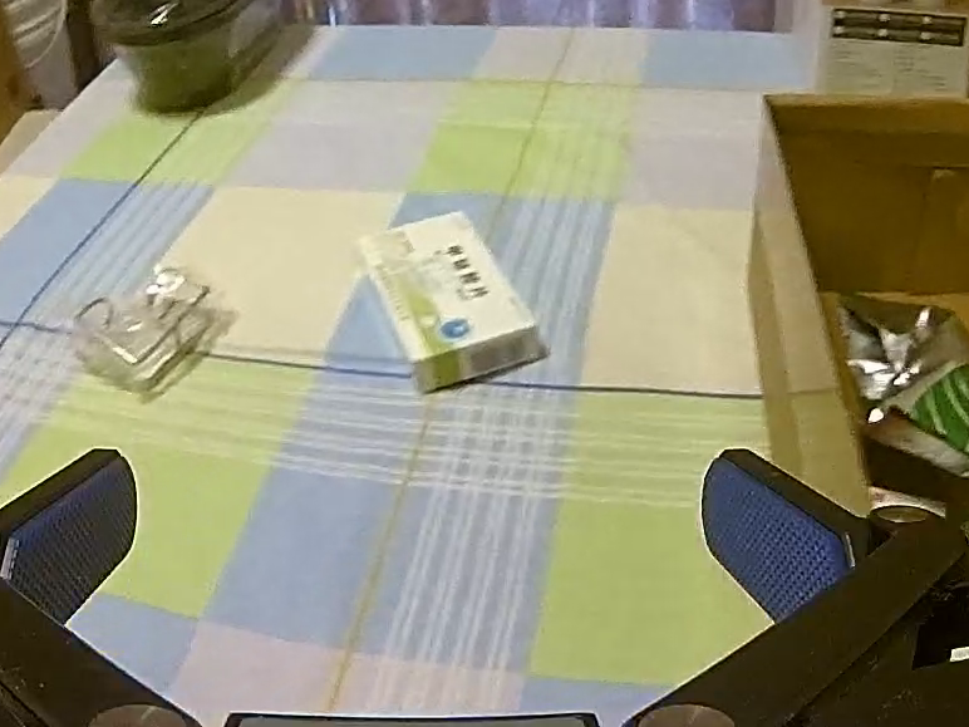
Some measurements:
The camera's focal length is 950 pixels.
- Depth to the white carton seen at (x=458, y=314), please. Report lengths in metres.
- I'd estimate 0.506 m.
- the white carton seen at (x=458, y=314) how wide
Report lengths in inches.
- Something like 2.7 in.
